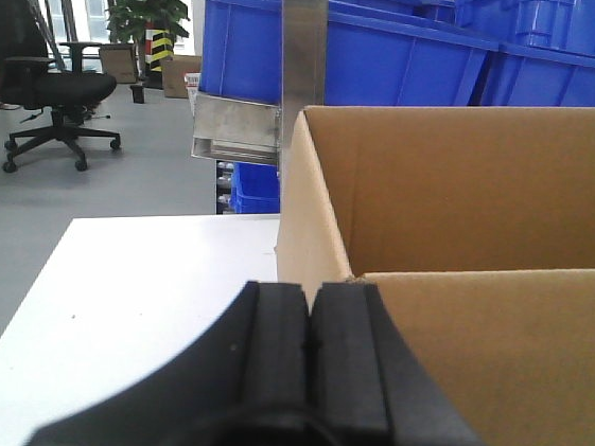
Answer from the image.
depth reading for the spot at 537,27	864 millimeters
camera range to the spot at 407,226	517 millimeters
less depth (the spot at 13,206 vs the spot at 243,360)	The spot at 243,360
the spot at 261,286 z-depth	119 millimeters
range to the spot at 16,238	2167 millimeters
